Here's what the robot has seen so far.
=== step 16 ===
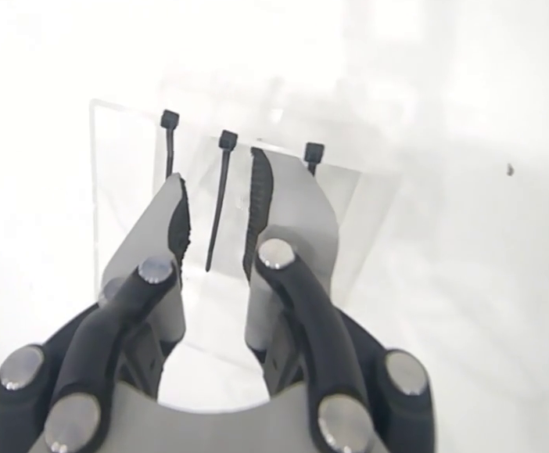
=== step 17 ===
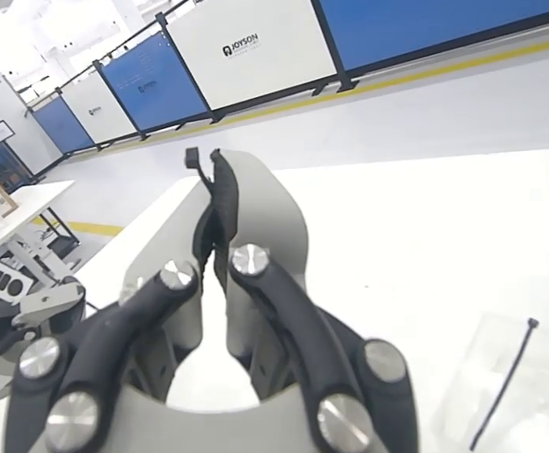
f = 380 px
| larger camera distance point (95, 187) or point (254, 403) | point (95, 187) |
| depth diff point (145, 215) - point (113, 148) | -3326 mm |
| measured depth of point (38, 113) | 4488 mm |
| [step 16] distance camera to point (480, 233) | 146 mm |
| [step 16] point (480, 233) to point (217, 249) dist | 106 mm |
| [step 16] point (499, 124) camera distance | 124 mm |
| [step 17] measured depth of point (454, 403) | 281 mm |
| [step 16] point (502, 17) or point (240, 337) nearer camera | point (502, 17) |
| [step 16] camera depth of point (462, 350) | 179 mm |
